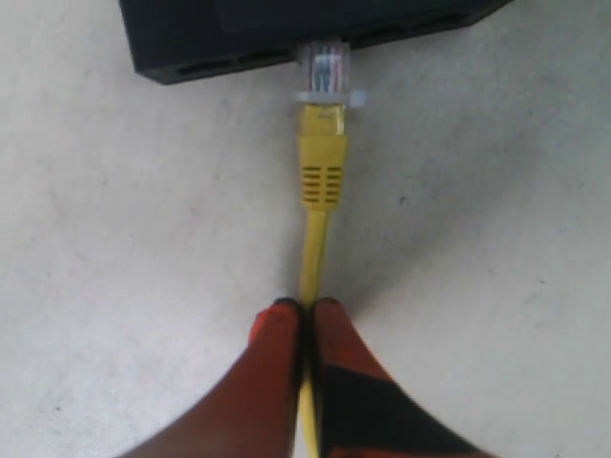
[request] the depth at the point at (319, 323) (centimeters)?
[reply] Depth: 10.1 cm.
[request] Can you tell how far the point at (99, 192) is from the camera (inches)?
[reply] 4.9 in from the camera.
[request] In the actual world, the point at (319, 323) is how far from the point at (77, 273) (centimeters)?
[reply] approx 6.9 cm
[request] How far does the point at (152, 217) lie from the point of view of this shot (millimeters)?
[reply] Approximately 126 mm.
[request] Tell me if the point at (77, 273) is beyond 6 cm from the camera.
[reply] Yes
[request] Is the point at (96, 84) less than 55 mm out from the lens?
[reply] No
